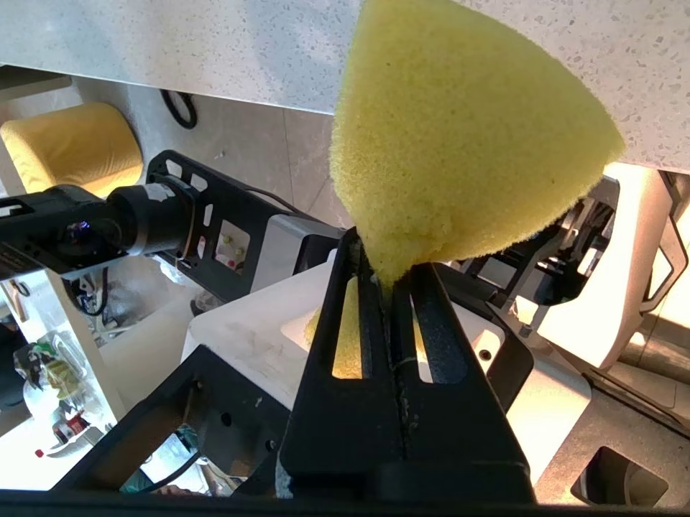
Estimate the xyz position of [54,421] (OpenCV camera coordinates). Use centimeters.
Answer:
(-96.6, 54.2, 150.9)

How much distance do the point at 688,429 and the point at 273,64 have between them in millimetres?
456

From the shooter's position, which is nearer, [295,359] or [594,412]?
[295,359]

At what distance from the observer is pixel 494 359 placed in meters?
0.434

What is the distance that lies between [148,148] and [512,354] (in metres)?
2.098

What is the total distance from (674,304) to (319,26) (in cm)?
114.6

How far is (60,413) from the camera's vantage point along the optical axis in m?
1.518

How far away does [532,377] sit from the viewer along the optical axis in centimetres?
41.1

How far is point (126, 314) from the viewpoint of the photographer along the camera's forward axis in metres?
3.374

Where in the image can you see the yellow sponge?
[456, 137]

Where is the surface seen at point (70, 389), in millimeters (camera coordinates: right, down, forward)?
(-865, 413, 1432)

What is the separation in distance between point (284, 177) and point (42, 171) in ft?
3.298

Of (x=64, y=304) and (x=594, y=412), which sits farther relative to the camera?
(x=64, y=304)

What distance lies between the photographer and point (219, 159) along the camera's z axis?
6.125 feet

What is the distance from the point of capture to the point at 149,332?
5.854 feet

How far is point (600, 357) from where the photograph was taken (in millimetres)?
1028

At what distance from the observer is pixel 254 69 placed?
43.0 centimetres

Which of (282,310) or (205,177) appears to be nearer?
(282,310)
